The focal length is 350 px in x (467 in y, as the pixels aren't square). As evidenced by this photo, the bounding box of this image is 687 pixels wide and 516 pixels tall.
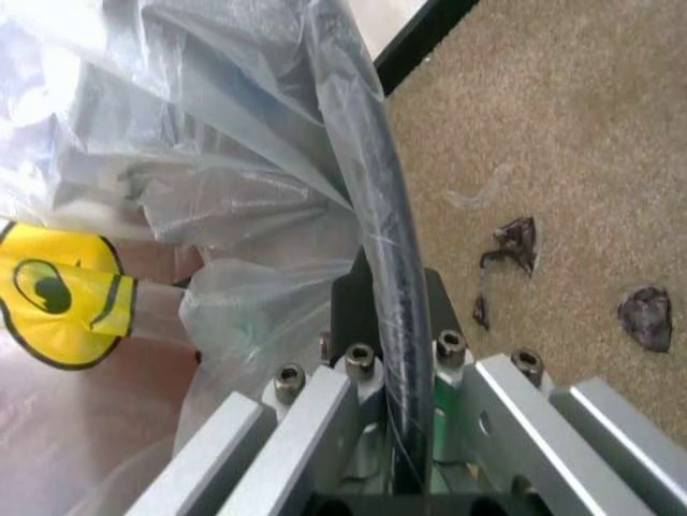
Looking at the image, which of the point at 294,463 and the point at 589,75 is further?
the point at 589,75

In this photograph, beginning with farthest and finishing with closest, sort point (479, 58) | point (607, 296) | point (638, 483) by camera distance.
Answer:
point (479, 58), point (607, 296), point (638, 483)

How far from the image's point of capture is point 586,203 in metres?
0.336

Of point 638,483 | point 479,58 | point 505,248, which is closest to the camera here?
point 638,483

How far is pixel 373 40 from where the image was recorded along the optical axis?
0.447m

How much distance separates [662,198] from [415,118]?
0.872ft

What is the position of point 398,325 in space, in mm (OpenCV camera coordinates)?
(14, 12, 87)

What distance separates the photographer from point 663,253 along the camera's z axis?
29.6 cm

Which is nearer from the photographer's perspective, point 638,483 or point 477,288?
point 638,483

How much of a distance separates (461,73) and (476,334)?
246 millimetres

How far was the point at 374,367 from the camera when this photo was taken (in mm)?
95

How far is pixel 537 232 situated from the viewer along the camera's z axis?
35.7cm

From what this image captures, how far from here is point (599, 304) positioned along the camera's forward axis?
1.035 feet

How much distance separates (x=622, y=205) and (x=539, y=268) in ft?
0.263

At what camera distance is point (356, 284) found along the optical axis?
0.383 feet

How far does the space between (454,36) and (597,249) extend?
0.869 ft

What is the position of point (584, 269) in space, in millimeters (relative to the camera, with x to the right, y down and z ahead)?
(231, 6, 328)

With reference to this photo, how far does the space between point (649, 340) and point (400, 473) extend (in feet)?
1.047

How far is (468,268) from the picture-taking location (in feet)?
1.287

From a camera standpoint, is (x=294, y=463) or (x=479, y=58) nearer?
(x=294, y=463)

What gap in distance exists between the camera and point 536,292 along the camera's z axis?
34.8 centimetres

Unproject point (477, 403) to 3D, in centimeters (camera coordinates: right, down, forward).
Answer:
(3.3, 2.6, 8.5)
